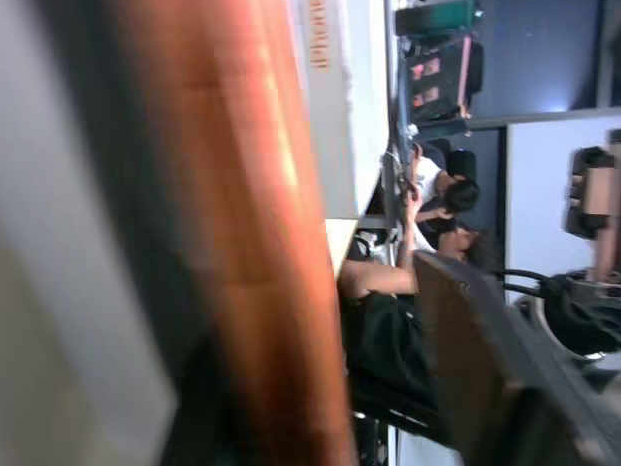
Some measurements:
- Report the point-to-point distance between the white box at [340, 83] and the point at [442, 70]. I need it in cm.
= 105.0
- Camera-to-white box at [340, 83] range? I need it in cm.
= 19.7
- From the camera's point of view, is the point at [316, 68] or the point at [442, 70] farther away?
= point at [442, 70]
- What's the straight distance from the point at [6, 292] over to the point at [66, 357]? I need it in cm.
= 2.3
- I need to know which is nearer the camera, the point at [339, 196] or the point at [66, 357].
= point at [66, 357]
- How far away from the viewer does the point at [6, 292] sit? I need it in cm.
= 8.0
- Length of the straight line joining the point at [87, 379] and the point at [82, 428]? I need it in cm.
= 1.3
